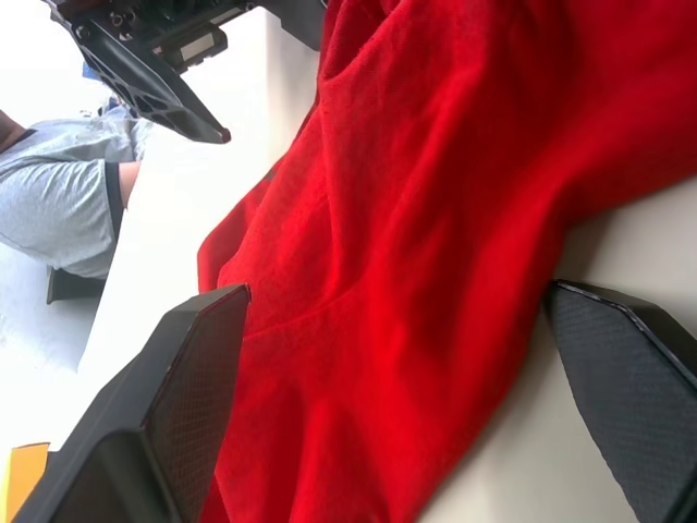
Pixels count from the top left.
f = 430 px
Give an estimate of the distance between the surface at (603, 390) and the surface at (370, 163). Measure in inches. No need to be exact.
about 3 inches
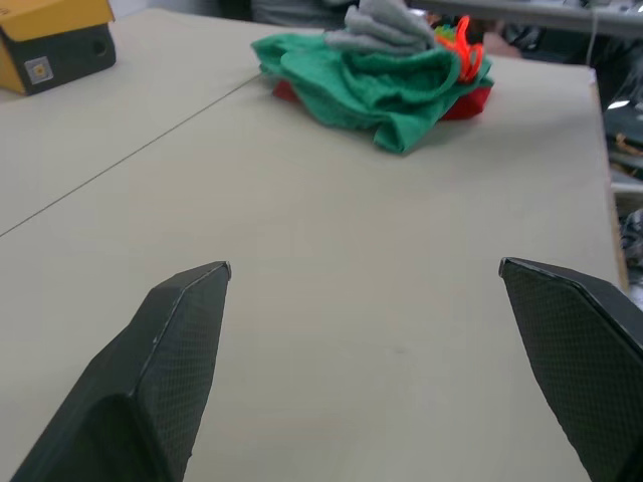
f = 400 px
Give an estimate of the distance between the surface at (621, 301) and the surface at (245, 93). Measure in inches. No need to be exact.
about 18 inches
